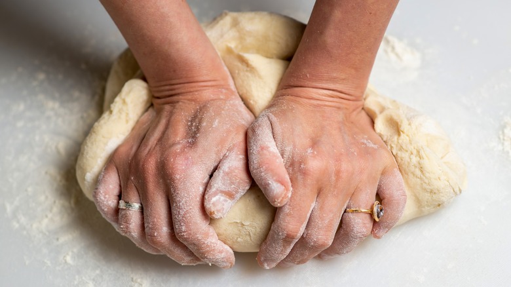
Which one is less deep in the scene, the pie dough at [257, 88] or pixel [420, 31]? Answer: The pie dough at [257, 88].
i need the depth for the gold ring at [372, 211] Answer: 596 mm.
Range to pixel [253, 135]? Answer: 593 mm.
Under 1000 mm from the camera, pixel [329, 2]? Return a boolean. Answer: True
Estimate how far from the lens pixel [382, 213] is. Answer: 598 mm.
